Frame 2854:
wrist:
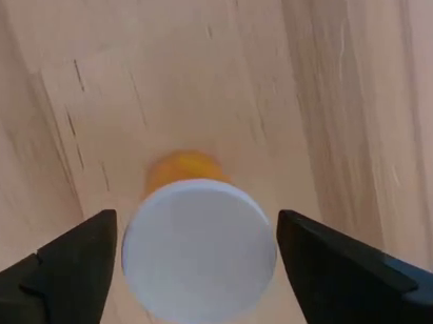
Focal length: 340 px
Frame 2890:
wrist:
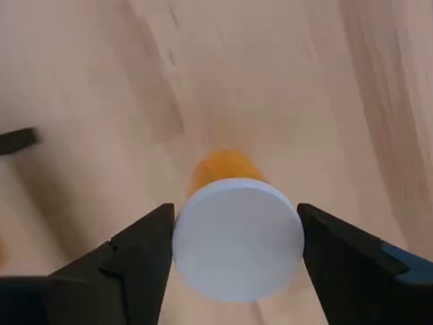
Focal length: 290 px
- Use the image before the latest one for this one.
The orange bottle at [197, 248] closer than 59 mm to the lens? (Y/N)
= N
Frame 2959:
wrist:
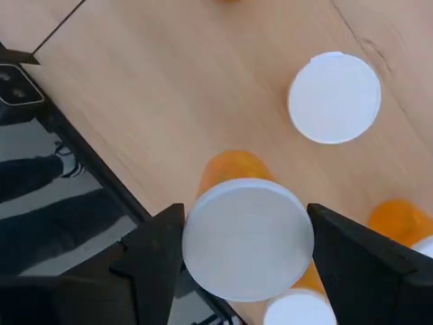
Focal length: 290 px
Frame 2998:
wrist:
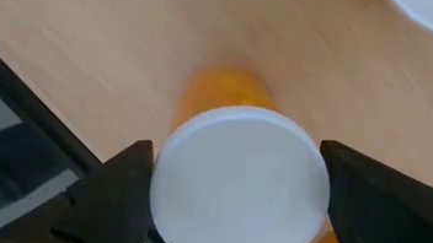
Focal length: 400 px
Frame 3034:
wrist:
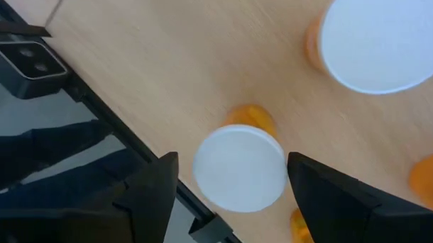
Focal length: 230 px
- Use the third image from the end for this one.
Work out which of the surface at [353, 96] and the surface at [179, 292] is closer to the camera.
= surface at [353, 96]
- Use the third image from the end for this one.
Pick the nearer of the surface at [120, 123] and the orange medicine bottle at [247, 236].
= orange medicine bottle at [247, 236]
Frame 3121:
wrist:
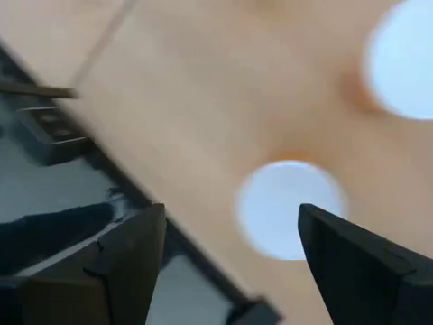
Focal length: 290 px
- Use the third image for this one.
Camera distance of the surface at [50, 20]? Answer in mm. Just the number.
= 260
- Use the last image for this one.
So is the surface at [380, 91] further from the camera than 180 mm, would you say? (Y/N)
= N
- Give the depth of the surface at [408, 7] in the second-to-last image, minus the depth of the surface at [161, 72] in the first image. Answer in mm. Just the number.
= -72
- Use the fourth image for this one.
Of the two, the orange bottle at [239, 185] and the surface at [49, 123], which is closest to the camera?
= orange bottle at [239, 185]
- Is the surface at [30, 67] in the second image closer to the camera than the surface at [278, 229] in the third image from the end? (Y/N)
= N
